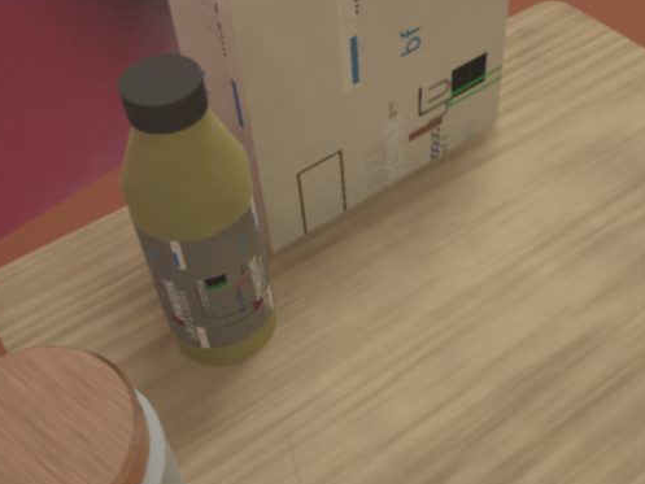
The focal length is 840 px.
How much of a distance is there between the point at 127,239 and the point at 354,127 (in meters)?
0.135

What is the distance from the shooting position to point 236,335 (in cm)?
37.8

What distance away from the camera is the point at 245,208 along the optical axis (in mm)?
337

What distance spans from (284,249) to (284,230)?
0.041ft

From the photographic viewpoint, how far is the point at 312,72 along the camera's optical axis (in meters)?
0.375

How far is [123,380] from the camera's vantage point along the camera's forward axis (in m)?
0.258

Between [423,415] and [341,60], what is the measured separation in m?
0.163

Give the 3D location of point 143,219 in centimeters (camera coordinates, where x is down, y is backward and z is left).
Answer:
(-0.9, -32.6, 6.9)

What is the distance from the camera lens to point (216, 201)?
320mm

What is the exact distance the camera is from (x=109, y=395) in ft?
0.835

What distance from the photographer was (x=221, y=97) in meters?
0.385

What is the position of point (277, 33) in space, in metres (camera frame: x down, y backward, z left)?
(-0.087, -0.350, 0.019)

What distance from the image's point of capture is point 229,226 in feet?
1.089

